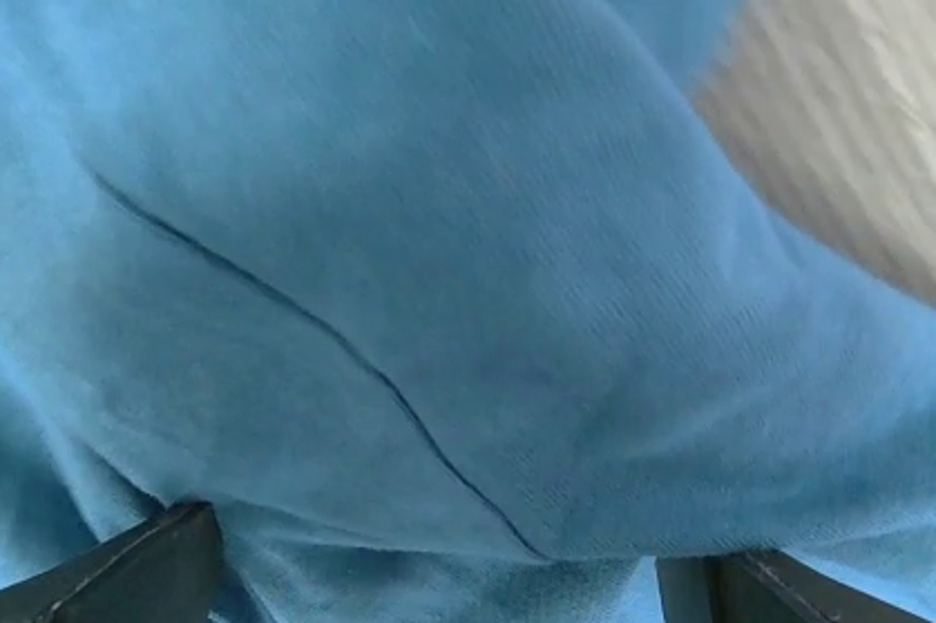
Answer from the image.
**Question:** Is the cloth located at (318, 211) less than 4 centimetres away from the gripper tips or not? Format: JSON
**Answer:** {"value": false}

